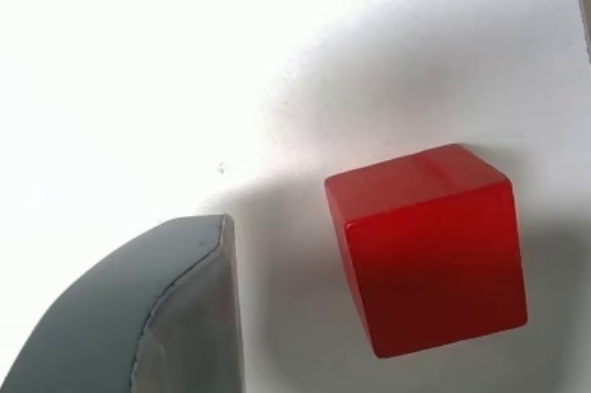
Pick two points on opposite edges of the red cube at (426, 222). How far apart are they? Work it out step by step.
Actual span ≈ 5.4 cm
Edges: (410, 154), (456, 340)
Span in pixels = sqrt((456 - 410)^2 + (340 - 154)^2) = 192 px
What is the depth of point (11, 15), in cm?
16.1
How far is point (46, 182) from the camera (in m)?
0.179
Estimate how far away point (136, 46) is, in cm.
16.3
